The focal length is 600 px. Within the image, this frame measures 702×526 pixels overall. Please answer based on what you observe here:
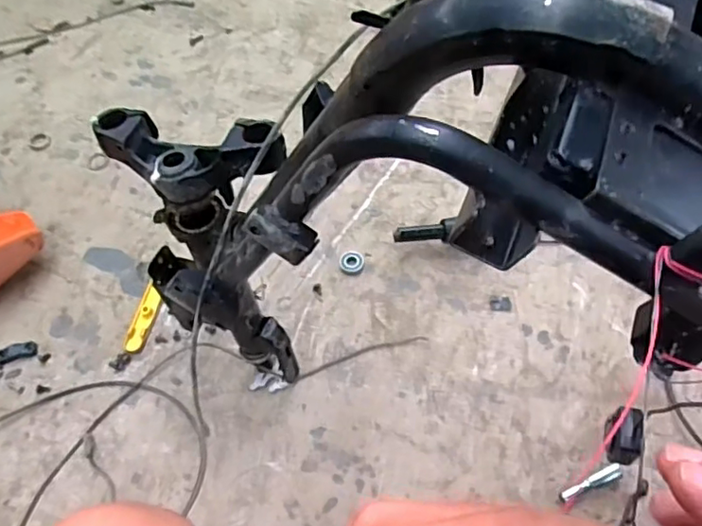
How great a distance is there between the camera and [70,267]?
33.66 inches

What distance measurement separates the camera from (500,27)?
0.925 feet

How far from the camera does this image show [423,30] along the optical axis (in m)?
0.304

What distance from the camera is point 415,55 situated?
31.0 centimetres

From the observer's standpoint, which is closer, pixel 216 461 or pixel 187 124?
pixel 216 461

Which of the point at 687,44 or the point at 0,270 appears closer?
the point at 687,44

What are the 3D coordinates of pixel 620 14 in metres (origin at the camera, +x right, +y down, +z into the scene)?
(0.119, -0.110, 0.265)

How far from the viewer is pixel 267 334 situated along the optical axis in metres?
0.695

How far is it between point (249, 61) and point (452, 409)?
70.9 centimetres

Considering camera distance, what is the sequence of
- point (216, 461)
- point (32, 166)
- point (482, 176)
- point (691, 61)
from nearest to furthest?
point (482, 176) → point (691, 61) → point (216, 461) → point (32, 166)

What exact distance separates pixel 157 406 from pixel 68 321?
0.180 m

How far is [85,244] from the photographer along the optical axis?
0.875 metres

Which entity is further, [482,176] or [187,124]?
[187,124]

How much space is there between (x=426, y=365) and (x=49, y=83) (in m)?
0.795

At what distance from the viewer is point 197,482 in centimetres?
71.0

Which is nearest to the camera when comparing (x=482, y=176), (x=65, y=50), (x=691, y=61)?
(x=482, y=176)

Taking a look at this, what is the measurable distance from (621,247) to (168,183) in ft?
1.245

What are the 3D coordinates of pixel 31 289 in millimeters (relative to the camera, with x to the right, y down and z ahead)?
(-443, 37, 834)

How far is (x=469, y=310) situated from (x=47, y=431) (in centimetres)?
55.9

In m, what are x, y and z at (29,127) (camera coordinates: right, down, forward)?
(-0.525, -0.222, 0.982)

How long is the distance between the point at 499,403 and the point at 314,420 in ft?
0.767

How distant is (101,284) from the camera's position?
84.2 cm

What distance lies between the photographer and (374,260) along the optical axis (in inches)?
34.24
